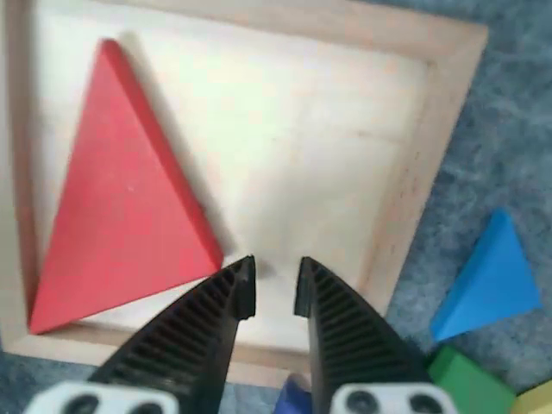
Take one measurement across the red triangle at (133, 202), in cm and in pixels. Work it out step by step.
True size ≈ 4.2 cm
Edge pixels: (64, 184), (206, 221)
Apparent size = √((206 − 64)² + (221 − 184)²) = 147 px
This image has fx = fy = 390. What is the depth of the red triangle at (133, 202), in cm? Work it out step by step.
Distance = focal length × true size / apparent size = 390 × 4.2 / 147 = 11.1 cm
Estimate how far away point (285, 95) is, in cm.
10.8
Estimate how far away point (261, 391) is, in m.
0.153
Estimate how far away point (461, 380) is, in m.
0.135
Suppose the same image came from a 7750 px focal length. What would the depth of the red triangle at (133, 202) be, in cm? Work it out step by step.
Distance = focal length × true size / apparent size = 7750 × 4.2 / 147 = 221.4 cm
